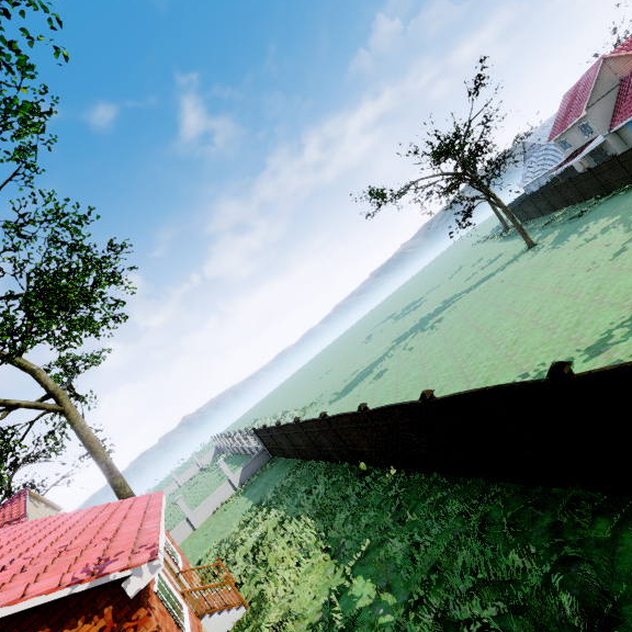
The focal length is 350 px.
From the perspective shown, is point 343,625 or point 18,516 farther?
point 18,516

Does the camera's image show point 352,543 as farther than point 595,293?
No

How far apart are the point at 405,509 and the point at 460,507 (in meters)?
1.84

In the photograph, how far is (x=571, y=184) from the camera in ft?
95.7

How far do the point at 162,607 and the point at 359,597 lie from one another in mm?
4313

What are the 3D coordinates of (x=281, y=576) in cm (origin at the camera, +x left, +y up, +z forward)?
(99, -774, 1083)

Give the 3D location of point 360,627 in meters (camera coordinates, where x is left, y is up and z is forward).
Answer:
(-0.92, -6.22, 7.26)

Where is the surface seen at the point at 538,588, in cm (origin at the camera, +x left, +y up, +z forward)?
(-349, -425, 552)

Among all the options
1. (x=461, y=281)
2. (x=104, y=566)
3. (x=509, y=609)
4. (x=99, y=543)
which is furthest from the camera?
(x=461, y=281)

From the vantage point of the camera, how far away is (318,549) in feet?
35.9

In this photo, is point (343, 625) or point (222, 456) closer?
point (343, 625)

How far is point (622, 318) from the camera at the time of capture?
10159mm

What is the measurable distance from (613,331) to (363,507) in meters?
9.10

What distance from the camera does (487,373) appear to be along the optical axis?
1330cm

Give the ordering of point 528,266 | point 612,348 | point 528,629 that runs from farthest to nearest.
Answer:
point 528,266
point 612,348
point 528,629

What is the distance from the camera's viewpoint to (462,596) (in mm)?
6174

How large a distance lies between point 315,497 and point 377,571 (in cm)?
566

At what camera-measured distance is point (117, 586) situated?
689cm

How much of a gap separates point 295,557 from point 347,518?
196cm

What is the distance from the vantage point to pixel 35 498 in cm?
3350

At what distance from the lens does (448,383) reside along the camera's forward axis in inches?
596

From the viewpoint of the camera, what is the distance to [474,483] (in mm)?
8584

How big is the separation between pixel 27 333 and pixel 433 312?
3033cm
